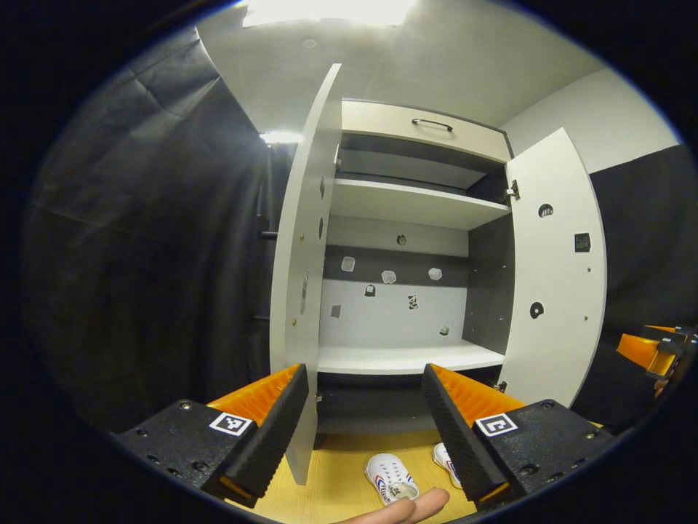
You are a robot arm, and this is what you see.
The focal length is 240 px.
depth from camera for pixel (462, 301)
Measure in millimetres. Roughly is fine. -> 684 millimeters.
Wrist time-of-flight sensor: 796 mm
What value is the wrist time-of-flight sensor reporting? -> The wrist time-of-flight sensor reports 796 mm.
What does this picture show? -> It shows an open white cabinet with mostly empty shelves, seen past a pair of black and orange gripper jaws, with white shoes on the floor in front.
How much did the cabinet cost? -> The photo doesn't show what the cabinet cost, so I can't tell.
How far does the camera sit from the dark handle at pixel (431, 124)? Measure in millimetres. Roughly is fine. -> 500 millimeters.
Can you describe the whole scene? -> A tall white and grey cabinet stands with both doors open, and small patches or stickers dot its doors and back panel. Dark sheeting hangs on either side, and a pair of white shoes sits on the yellowish floor below. Black and orange gripper jaws reach in from the bottom, and a person's fingers show near the shoes.
